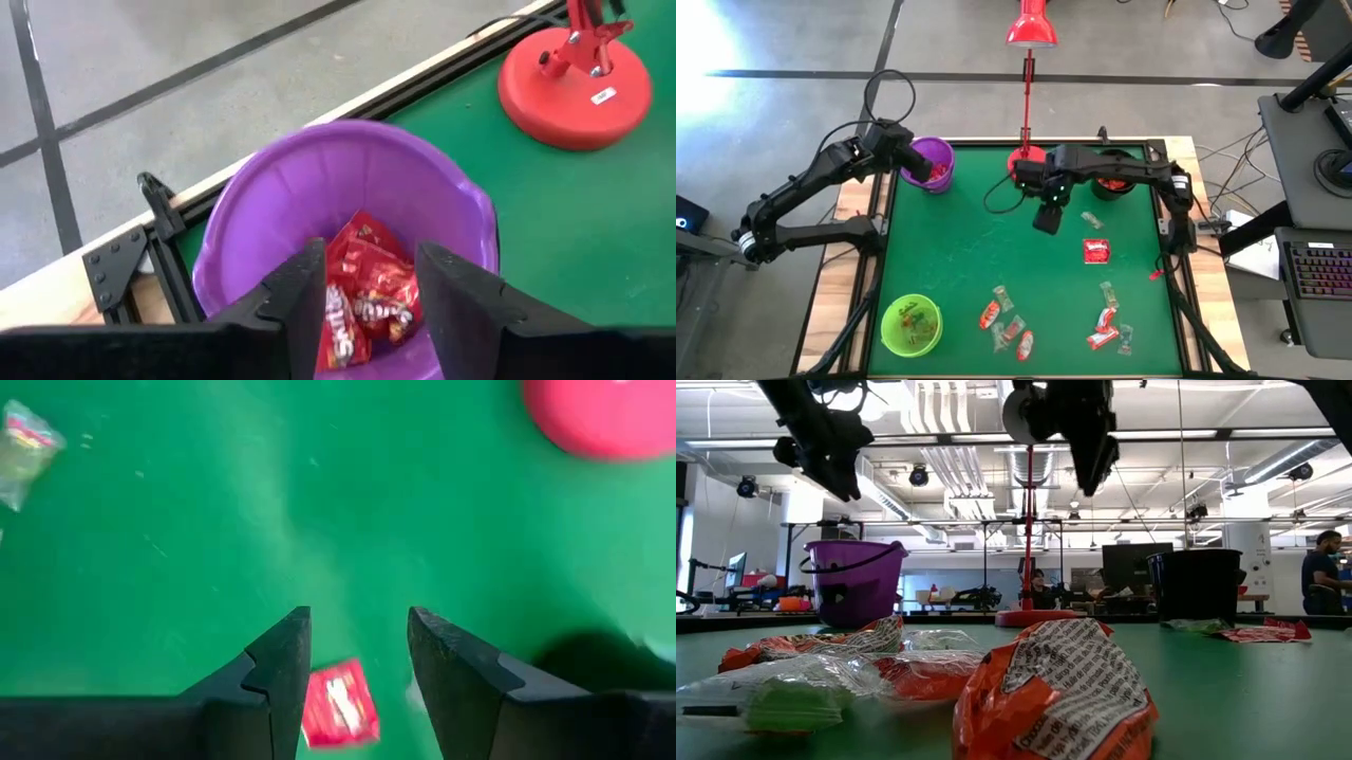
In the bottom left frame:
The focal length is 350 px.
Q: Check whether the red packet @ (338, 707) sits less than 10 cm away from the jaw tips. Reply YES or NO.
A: NO.
